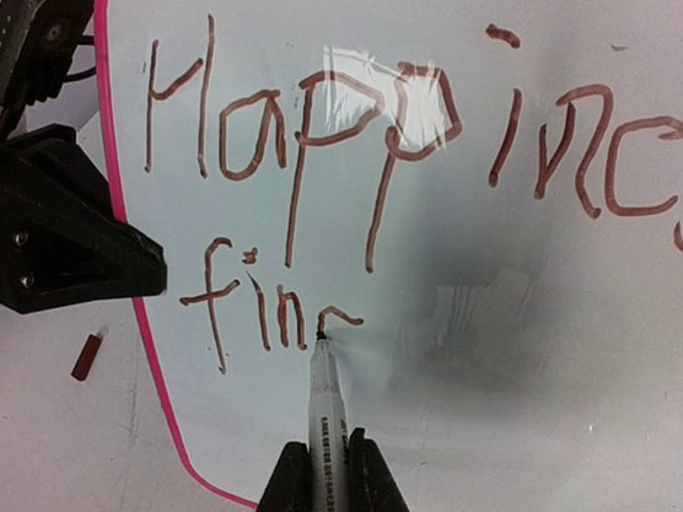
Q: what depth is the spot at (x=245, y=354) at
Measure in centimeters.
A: Somewhere near 16.1 cm.
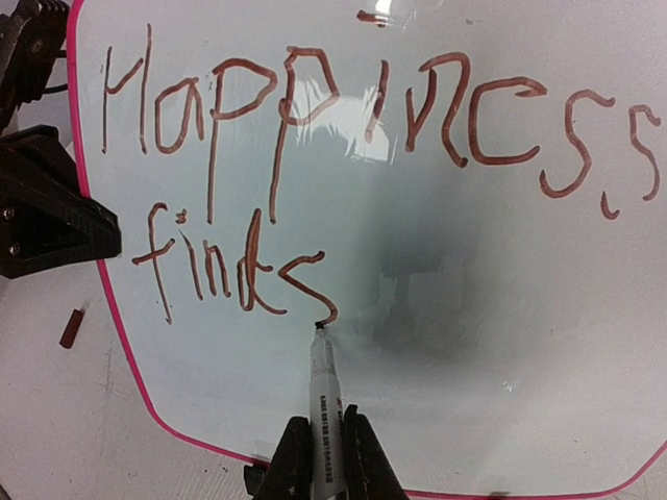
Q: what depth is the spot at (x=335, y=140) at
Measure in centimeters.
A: Somewhere near 11.8 cm.
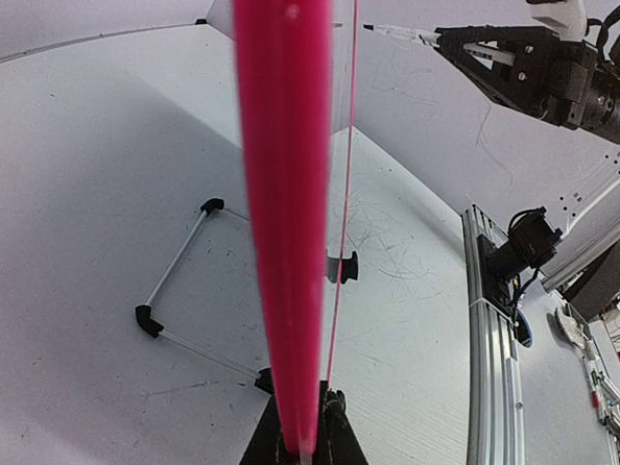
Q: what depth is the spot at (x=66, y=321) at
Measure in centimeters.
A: Somewhere near 20.2 cm.
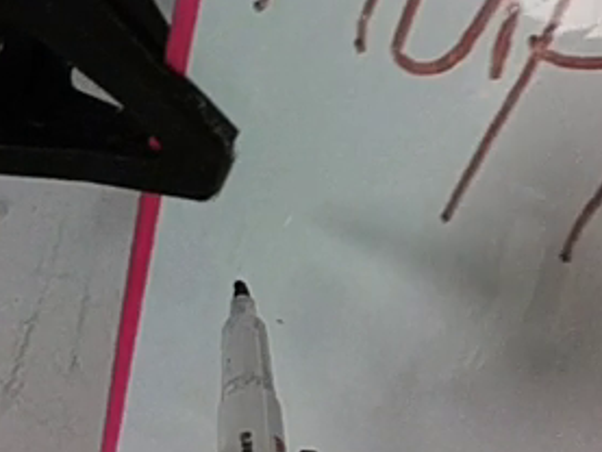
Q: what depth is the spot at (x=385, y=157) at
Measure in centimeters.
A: Somewhere near 15.9 cm.
